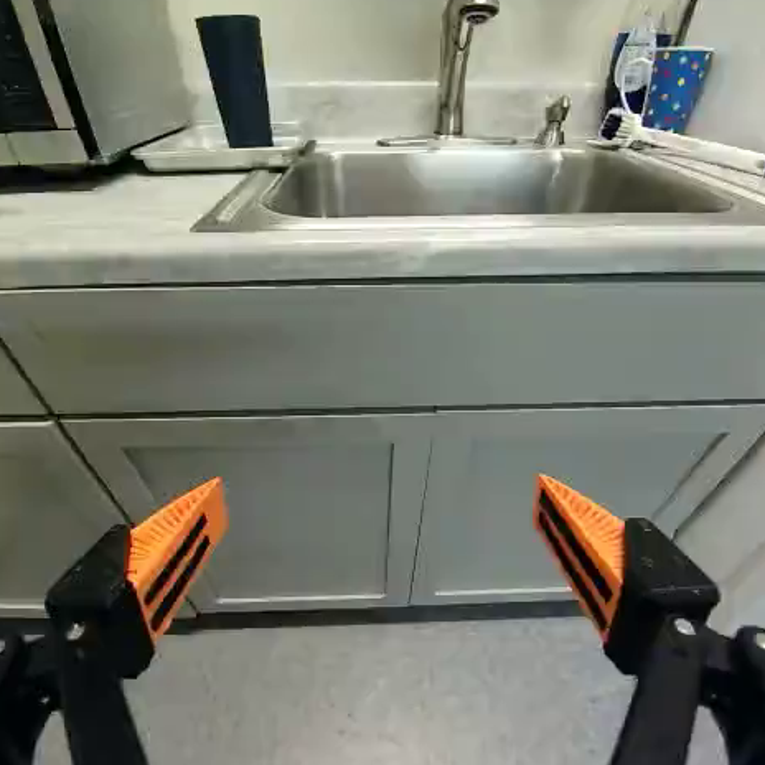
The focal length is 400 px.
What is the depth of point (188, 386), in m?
0.440
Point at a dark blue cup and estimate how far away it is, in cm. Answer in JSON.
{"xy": [236, 79], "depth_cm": 56.4}
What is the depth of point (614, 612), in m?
0.119
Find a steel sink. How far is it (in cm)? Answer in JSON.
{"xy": [492, 187], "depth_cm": 74.5}
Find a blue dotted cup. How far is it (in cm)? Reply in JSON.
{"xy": [675, 86], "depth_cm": 64.7}
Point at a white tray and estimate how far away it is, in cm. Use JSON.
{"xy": [183, 155], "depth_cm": 54.4}
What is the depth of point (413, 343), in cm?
41.5
